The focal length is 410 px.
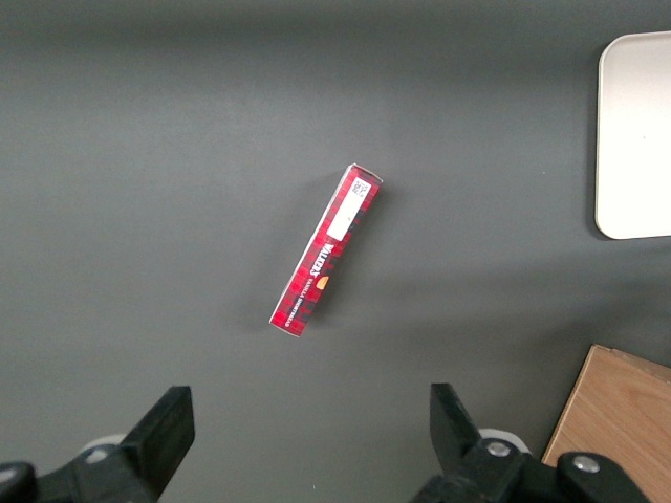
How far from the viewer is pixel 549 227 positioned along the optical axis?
554 millimetres

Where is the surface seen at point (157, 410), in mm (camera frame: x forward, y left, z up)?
(121, 54, -46)

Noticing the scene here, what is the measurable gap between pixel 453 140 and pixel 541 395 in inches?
15.37

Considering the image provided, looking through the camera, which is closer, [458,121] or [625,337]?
[458,121]

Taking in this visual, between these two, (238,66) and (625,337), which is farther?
(625,337)

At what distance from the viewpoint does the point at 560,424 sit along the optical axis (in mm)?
588

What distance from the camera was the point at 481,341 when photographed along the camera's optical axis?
0.578 meters

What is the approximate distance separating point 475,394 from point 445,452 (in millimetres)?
530

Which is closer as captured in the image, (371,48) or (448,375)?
(371,48)

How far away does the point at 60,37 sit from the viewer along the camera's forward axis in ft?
1.656

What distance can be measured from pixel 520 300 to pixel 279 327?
0.336 m

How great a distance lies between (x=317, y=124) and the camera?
1.731ft

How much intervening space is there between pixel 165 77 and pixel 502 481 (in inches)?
22.54

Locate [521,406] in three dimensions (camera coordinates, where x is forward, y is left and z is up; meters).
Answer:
(0.598, -0.271, -0.220)

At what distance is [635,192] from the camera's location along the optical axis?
0.548 metres

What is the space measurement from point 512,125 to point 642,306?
12.72 inches

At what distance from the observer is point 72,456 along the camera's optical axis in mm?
633

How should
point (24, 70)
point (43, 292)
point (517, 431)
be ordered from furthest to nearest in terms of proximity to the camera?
point (517, 431) → point (43, 292) → point (24, 70)

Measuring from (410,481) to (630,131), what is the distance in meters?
0.593

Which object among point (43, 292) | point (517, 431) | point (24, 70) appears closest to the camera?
point (24, 70)

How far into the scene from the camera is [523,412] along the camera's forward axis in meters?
0.599

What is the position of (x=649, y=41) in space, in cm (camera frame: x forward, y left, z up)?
(51.7, -39.6, 27.5)

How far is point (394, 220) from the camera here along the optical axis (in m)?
0.548
